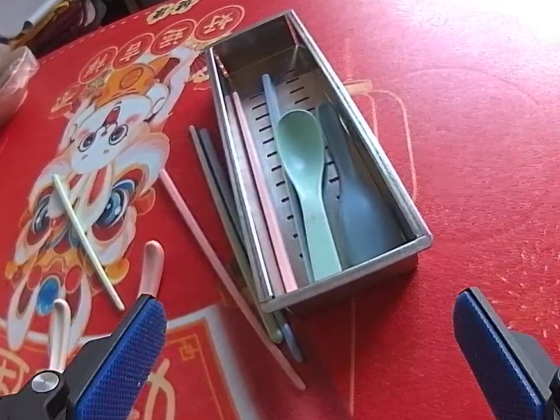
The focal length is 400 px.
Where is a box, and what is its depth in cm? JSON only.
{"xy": [278, 48], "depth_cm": 38.9}
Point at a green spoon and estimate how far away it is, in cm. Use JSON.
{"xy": [299, 136], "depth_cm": 29.6}
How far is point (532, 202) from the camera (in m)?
0.230
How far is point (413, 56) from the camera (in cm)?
33.8
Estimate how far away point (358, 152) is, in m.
0.273
